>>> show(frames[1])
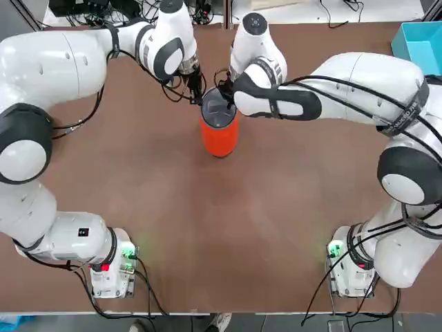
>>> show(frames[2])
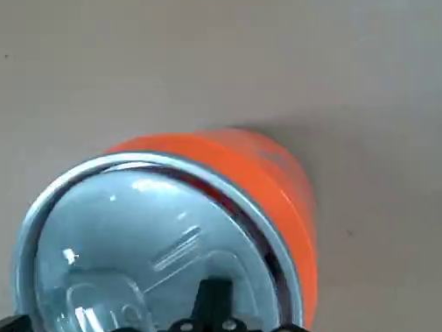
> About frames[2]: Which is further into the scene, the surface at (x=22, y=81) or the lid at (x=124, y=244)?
The surface at (x=22, y=81)
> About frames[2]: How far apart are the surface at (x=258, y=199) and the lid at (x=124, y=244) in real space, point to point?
Around 7.1cm
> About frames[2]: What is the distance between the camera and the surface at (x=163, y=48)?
Around 37.8cm
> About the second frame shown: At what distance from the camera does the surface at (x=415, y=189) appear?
Around 32.7cm
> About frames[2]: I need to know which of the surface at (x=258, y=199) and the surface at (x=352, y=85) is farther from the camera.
The surface at (x=352, y=85)
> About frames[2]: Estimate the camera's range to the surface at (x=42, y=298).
Around 19.0cm
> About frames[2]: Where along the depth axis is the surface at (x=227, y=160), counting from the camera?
Around 18.1cm
